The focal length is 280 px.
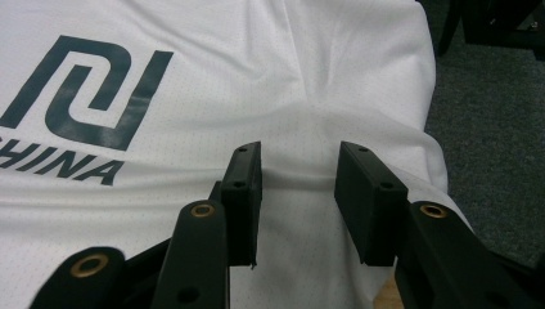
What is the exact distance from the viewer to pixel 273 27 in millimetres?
153

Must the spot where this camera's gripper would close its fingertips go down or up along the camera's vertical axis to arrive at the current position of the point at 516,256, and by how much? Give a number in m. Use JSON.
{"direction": "down", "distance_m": 0.256}

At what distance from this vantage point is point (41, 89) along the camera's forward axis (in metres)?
0.14

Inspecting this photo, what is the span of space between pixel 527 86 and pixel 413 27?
110.7 cm

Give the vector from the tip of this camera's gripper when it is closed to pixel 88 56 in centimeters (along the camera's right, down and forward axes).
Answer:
(-10.8, -6.0, 3.8)

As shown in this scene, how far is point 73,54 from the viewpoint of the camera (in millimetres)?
150

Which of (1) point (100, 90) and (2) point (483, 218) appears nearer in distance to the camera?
(1) point (100, 90)

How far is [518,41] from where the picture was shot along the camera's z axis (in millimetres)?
978

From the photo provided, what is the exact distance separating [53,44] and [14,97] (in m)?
0.04

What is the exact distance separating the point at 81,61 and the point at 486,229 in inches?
36.78

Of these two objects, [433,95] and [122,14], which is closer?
[122,14]

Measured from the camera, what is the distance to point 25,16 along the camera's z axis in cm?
16.3

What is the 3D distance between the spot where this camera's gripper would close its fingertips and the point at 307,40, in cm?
7.8

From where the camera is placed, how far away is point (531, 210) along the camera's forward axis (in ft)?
2.49

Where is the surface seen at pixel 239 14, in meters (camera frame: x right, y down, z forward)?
(-0.018, -0.078, 0.156)

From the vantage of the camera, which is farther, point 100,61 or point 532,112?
point 532,112

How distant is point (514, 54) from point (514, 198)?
1.814 ft

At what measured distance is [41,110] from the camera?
0.14 m

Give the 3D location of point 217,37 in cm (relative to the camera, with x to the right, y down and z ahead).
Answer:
(-3.0, -6.4, 15.3)

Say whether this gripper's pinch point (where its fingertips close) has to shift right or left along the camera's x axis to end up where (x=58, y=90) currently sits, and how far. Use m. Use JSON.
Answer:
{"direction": "left", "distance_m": 0.118}

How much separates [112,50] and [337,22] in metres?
0.12

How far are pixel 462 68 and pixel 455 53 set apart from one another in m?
0.07

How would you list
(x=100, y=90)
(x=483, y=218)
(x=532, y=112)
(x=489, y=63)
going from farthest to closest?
(x=489, y=63), (x=532, y=112), (x=483, y=218), (x=100, y=90)

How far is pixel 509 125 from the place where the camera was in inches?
34.14

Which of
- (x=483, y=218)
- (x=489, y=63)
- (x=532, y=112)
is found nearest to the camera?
(x=483, y=218)

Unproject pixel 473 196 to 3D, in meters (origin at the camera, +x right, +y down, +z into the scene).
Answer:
(0.567, 0.118, 0.780)

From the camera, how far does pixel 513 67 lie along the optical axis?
96.0 cm
